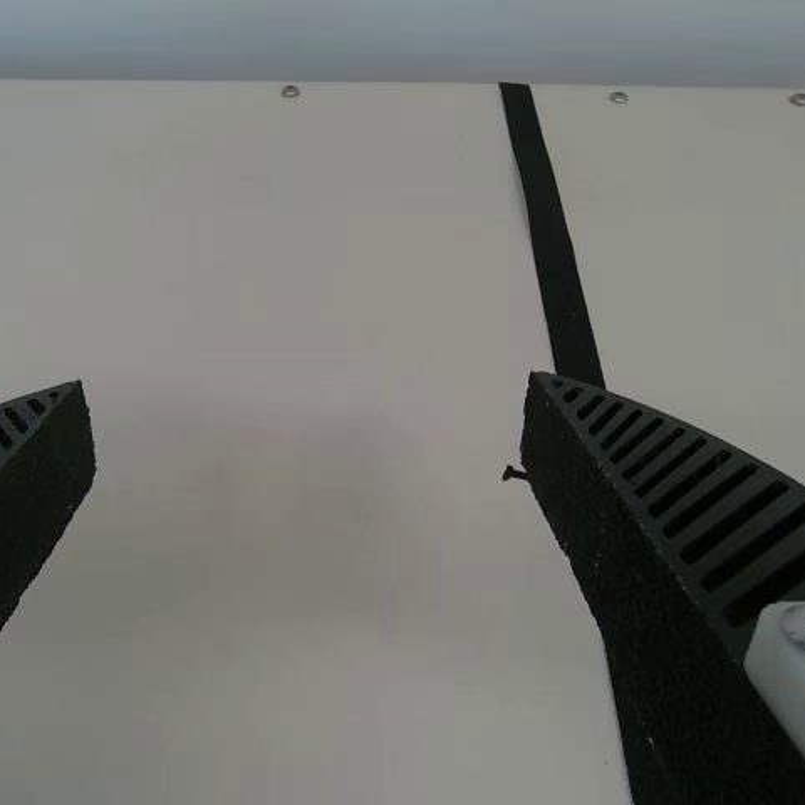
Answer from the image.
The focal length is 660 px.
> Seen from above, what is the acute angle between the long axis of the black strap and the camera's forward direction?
5 degrees
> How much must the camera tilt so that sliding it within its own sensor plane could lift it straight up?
53 degrees
